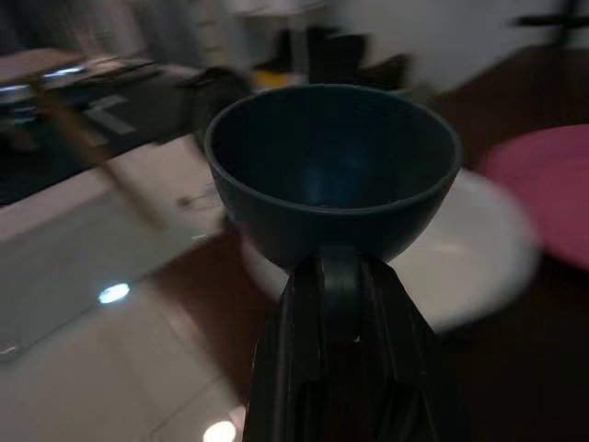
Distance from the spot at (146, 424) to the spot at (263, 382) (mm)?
1020 millimeters
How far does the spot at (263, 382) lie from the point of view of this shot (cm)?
6.5 centimeters
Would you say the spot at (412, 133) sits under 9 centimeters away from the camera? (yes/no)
no
